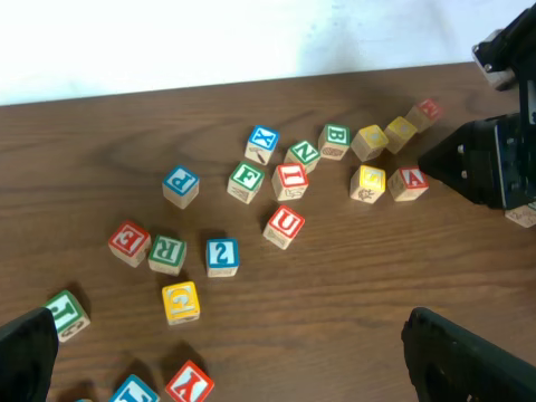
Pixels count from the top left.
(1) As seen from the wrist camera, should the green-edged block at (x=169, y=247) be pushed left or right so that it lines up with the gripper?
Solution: Right.
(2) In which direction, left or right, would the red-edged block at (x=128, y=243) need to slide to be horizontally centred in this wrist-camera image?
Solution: Right.
